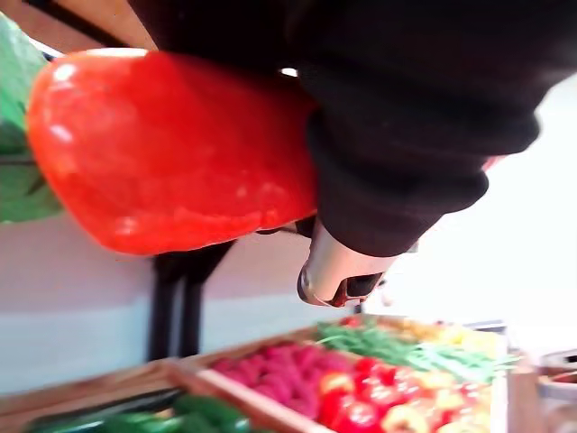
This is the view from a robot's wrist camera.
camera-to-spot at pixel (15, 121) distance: 2.6 inches
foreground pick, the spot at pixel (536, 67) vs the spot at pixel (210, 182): The spot at pixel (536, 67)
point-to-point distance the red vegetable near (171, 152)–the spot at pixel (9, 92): 1.9 inches
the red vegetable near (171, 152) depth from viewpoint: 2.5 inches
